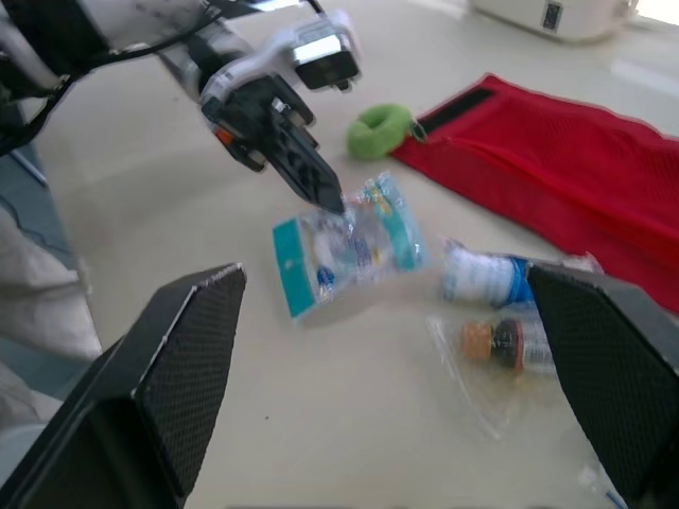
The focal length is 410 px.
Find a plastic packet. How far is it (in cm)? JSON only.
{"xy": [329, 253], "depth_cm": 27.0}
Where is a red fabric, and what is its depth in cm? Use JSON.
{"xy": [584, 174], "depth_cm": 34.0}
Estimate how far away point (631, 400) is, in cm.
6.5
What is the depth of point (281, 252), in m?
0.279
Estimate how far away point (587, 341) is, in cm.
7.7
